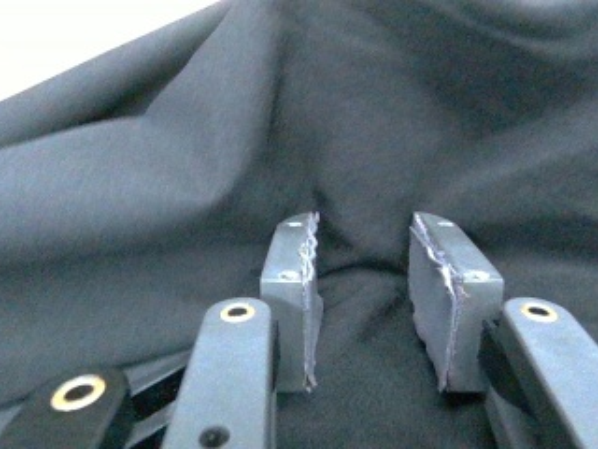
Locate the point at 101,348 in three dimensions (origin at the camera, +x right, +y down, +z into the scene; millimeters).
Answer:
(-44, 28, 95)

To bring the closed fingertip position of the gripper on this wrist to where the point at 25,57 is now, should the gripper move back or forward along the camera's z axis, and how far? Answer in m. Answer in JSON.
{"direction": "forward", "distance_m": 0.081}

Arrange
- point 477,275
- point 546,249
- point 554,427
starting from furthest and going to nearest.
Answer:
point 546,249, point 477,275, point 554,427

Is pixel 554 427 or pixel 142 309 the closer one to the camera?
pixel 554 427

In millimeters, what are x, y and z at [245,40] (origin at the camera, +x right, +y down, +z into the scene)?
(-12, -44, 97)

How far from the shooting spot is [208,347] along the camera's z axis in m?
0.063

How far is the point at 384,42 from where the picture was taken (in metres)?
0.095

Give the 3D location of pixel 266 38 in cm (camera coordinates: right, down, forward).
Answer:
(-0.8, -4.4, 9.6)

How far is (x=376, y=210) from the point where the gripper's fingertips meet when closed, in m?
0.011

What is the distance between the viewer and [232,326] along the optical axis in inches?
2.66

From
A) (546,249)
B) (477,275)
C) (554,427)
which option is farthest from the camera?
(546,249)

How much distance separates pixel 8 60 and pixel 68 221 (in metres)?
0.148

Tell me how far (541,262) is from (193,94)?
0.100m

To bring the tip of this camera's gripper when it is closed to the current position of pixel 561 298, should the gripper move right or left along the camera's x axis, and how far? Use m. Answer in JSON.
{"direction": "right", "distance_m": 0.047}

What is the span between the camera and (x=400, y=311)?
107 millimetres

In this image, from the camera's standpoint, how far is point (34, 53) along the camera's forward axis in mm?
193

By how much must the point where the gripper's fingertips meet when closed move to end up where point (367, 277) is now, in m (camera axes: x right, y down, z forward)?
(0.003, 0.009, 0.006)

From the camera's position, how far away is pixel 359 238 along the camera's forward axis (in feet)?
0.379

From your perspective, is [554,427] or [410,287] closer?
[554,427]

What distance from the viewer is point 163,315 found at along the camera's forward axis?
9.7 cm

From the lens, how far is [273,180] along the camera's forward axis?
10.7 centimetres

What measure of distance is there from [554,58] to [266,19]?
0.221ft

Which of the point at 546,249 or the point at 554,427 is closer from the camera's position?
the point at 554,427

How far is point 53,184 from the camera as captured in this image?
9.2cm

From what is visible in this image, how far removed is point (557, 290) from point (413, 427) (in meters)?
0.051

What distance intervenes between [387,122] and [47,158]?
81 millimetres

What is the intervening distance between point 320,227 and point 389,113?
1.45 inches
